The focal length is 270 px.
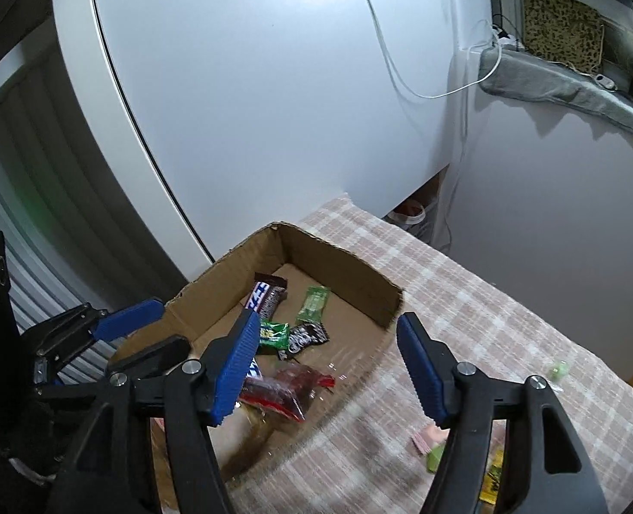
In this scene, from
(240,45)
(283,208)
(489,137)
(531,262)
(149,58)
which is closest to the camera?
(149,58)

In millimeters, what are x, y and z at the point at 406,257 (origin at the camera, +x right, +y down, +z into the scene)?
(101, 1, 288)

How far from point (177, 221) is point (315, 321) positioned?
17.6 cm

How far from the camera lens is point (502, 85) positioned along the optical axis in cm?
36.5

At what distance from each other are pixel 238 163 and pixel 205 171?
0.128 ft

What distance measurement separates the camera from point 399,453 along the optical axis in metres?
0.162

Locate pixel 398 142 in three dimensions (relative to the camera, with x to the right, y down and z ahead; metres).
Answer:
(0.151, -0.211, 0.443)

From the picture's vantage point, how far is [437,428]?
0.536ft

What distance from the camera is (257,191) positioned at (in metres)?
0.314

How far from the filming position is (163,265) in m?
0.401

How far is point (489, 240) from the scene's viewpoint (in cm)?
64.9

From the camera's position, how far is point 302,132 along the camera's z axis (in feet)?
1.015

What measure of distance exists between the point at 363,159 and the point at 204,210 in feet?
0.864

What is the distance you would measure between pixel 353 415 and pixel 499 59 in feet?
2.131

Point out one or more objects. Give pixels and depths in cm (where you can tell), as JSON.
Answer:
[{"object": "black-and-white wrapper", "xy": [307, 335], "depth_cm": 23.6}, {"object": "pink-checked tablecloth", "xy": [475, 311], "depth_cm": 22.6}, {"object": "pale green wrapper", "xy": [313, 305], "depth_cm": 25.9}, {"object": "red-filled clear bag", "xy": [288, 391]}]

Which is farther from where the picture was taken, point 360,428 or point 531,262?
point 531,262

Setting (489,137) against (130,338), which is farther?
(489,137)

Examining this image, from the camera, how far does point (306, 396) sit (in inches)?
6.78
